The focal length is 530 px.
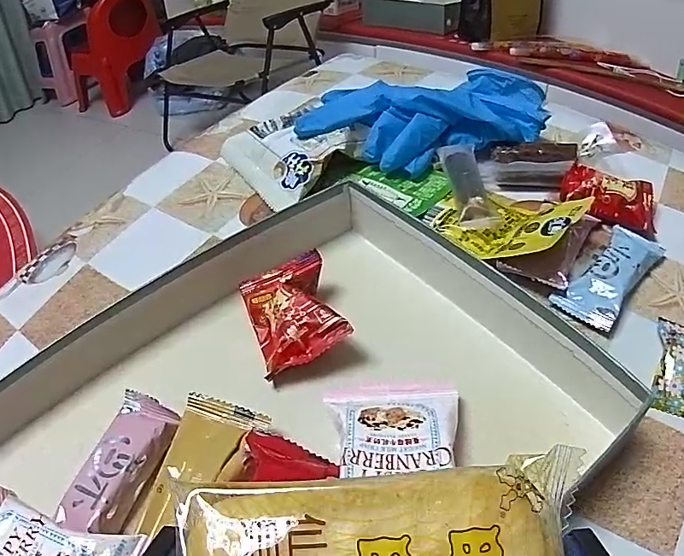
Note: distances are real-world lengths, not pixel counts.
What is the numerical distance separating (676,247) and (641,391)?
0.17 m

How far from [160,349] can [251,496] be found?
0.18 metres

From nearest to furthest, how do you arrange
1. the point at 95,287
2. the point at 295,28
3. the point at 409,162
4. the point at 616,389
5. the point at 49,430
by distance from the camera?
the point at 616,389, the point at 49,430, the point at 95,287, the point at 409,162, the point at 295,28

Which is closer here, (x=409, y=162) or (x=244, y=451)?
(x=244, y=451)

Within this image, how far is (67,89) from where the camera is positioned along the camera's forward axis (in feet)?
7.42

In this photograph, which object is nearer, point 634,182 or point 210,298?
point 210,298

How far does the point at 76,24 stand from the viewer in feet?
7.15

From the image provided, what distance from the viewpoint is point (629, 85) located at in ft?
3.66

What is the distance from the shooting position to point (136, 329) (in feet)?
0.87

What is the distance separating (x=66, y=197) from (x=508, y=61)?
4.591ft

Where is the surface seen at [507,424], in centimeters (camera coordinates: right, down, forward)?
(7.2, 6.2, 21.5)

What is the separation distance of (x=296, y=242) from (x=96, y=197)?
148.0 centimetres

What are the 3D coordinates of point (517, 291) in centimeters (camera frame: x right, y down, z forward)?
(7.9, 0.4, 23.1)

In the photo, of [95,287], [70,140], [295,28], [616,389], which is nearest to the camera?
[616,389]

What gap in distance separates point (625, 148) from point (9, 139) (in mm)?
2668

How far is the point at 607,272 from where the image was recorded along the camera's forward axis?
0.869ft

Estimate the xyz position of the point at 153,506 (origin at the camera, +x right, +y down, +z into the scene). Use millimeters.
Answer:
(-75, 85, 182)

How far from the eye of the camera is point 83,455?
223 millimetres

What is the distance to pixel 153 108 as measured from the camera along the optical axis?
6.643 feet

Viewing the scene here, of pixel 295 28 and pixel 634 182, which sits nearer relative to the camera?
pixel 634 182

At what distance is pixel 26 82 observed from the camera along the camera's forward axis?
242.7 centimetres

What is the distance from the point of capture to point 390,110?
367 millimetres

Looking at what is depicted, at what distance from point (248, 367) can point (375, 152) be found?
179 mm
